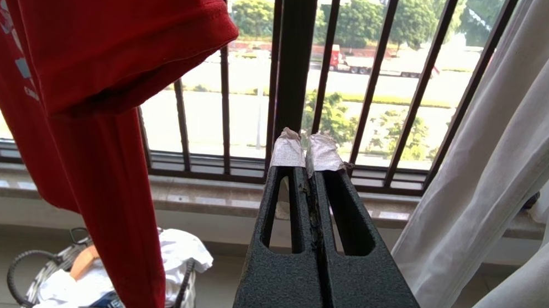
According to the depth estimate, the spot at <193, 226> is 1.193 m from the camera.
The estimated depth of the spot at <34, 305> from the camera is 0.814 m.
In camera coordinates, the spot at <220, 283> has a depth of 1.191 m.
